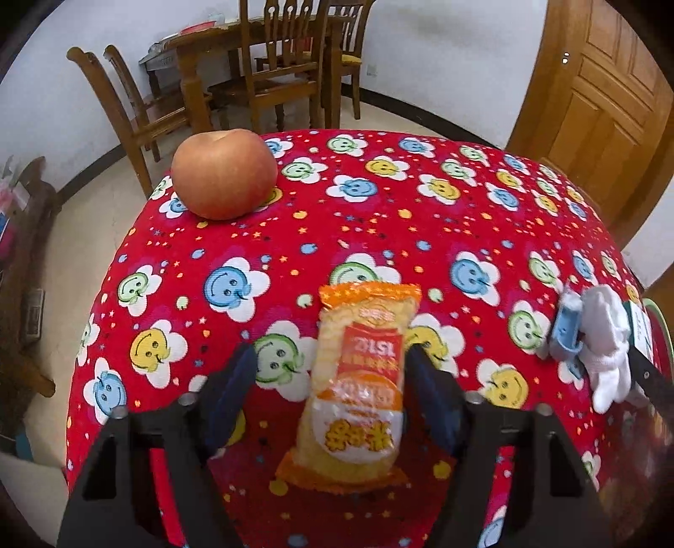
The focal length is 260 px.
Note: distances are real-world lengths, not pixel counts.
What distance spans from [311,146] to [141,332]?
214 mm

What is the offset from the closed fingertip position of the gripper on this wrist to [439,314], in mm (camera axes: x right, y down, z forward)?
(57, -15, 2)

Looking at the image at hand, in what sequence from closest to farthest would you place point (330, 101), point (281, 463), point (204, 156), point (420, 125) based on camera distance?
point (281, 463) < point (204, 156) < point (330, 101) < point (420, 125)

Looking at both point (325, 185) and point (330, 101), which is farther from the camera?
point (330, 101)

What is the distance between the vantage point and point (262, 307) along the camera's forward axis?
13.3 centimetres

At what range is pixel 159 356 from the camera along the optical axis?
0.113 meters

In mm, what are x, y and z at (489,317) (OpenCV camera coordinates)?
(90, 22, 131)

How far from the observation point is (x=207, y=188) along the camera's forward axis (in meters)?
0.144

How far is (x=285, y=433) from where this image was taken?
3.86 inches

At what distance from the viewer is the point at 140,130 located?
0.688 meters

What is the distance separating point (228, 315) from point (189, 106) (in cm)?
98.7

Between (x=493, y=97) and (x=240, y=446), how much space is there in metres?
1.765

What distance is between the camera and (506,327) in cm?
12.7

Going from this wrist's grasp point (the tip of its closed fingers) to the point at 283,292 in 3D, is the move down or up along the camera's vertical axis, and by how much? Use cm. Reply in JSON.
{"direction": "up", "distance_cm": 2.7}

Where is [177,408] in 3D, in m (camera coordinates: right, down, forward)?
(-0.049, 0.040, 0.063)

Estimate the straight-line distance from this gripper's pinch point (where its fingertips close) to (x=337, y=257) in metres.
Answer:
0.052

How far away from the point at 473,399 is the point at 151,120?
192.7 centimetres

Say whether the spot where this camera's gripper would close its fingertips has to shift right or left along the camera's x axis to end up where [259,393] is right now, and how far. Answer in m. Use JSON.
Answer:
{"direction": "left", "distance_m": 0.034}

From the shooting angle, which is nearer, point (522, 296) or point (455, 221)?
point (522, 296)

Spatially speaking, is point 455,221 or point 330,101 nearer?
point 455,221

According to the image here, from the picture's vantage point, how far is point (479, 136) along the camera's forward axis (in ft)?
4.180

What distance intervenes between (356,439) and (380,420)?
1.1cm

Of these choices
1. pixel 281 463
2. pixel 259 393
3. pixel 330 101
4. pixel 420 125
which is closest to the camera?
pixel 281 463

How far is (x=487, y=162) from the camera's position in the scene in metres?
0.234

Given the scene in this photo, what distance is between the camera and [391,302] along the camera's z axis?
11.4cm

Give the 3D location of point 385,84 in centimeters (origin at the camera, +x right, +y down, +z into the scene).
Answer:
(38.4, -144.4, 151.0)

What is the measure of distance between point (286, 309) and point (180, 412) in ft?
0.259
